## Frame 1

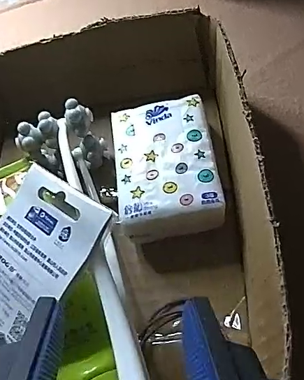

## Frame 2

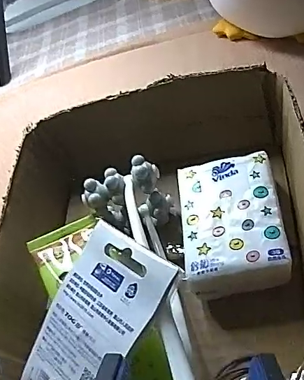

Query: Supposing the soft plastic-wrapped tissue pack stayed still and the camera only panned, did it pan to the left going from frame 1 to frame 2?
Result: Yes
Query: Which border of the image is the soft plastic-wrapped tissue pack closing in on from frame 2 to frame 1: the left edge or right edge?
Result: Left edge
